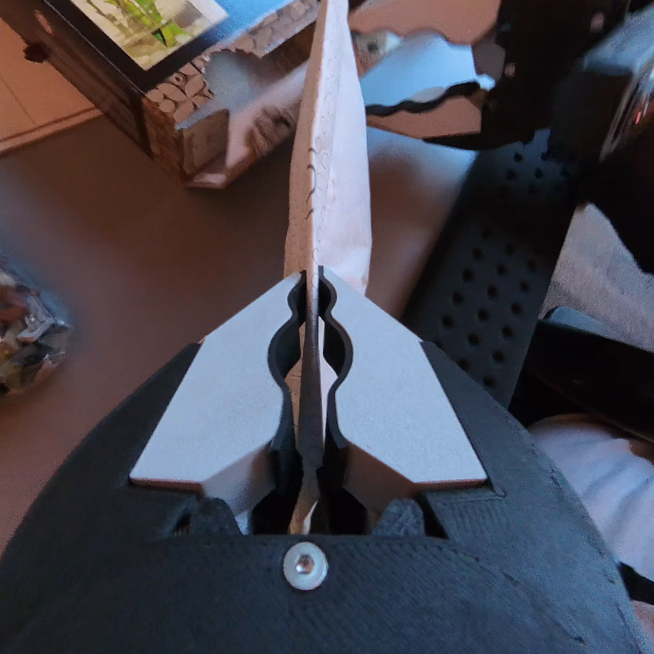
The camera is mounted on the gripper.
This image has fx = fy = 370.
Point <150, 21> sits 0.193m from the camera.
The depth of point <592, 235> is 1.388m.
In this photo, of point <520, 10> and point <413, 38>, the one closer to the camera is point <520, 10>.
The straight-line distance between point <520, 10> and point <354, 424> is 0.253m.
